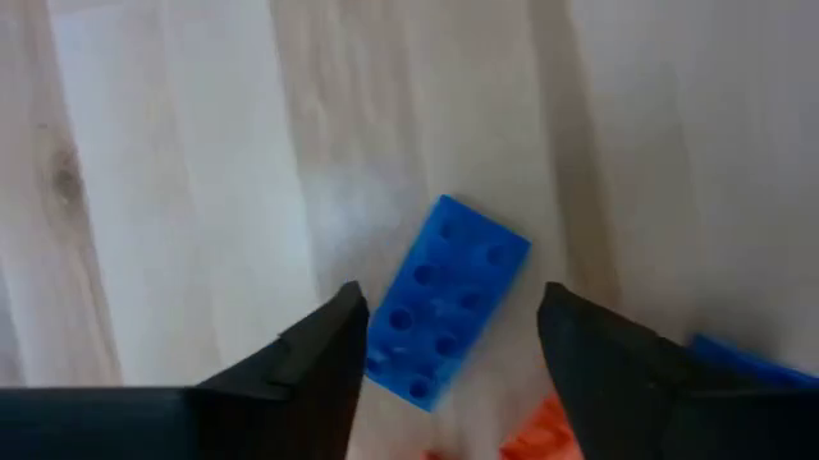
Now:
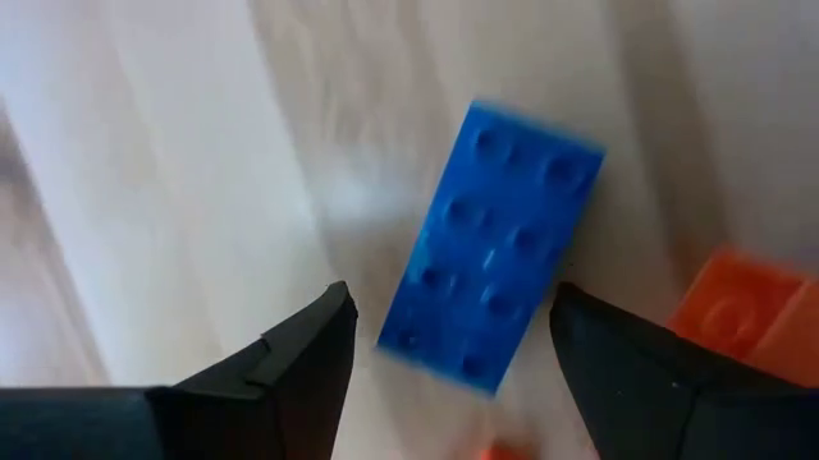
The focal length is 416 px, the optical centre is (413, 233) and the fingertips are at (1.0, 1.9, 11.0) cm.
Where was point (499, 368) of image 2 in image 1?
[440, 392]
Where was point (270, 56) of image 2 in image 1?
[295, 126]
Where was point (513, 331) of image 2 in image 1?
[453, 365]
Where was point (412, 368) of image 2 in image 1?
[375, 385]
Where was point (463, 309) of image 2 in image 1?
[418, 345]
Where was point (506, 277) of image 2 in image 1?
[452, 324]
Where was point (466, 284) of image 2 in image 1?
[422, 327]
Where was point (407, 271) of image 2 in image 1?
[379, 310]
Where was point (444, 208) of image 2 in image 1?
[413, 269]
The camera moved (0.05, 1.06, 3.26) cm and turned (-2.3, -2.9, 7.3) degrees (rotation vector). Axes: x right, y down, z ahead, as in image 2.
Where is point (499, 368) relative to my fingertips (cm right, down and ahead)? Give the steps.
Match in image 1: (440, 392)
Lens distortion: small
With the camera's turn undone = (440, 392) rotated by (2.3, 2.9, -7.3) degrees = (479, 368)
Parallax in x = 479 - 499 = -20 px
Pixels from centre = 479 - 413 = 66 px
Depth = (focal length × move right - pixels from centre × move ahead) / parallax = (416 × 0.05 - 66 × 3.26) / (-20) = (20.8 - 215.16) / (-20) = -194.36 / (-20) = 9.7 cm
Right of the camera = (x - centre x) × depth / focal length = (499 - 413) × 9.7 / 416 = 2.0 cm
Down from the camera = (y - centre y) × depth / focal length = (368 - 233) × 9.7 / 416 = 3.1 cm
From the fingertips = (right, down, depth) - fingertips = (2.0, 3.1, 9.7) - (1.0, 1.9, 11.0) = (1.0, 1.2, -1.3) cm
Is that point where the fingertips would close? yes
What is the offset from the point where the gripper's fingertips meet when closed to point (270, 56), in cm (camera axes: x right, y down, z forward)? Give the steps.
Match in image 1: (295, 126)
Lens distortion: small
With the camera's turn undone = (295, 126) rotated by (2.3, 2.9, -7.3) degrees = (303, 124)
Parallax in y = 124 - 56 = 68 px
Pixels from centre = 124 - 233 = -109 px
Depth = (focal length × move down - pixels from centre × move ahead) / parallax = (416 × 1.06 - (-109) × 3.26) / 68 = (440.96 - (-355.34)) / 68 = 796.3 / 68 = 11.7 cm
Right of the camera = (x - centre x) × depth / focal length = (270 - 413) × 11.7 / 416 = -4.0 cm
Down from the camera = (y - centre y) × depth / focal length = (56 - 233) × 11.7 / 416 = -5.0 cm
From the fingertips = (right, down, depth) - fingertips = (-4.0, -5.0, 11.7) - (1.0, 1.9, 11.0) = (-5.0, -6.9, 0.7) cm
Is that point where the fingertips would close? no
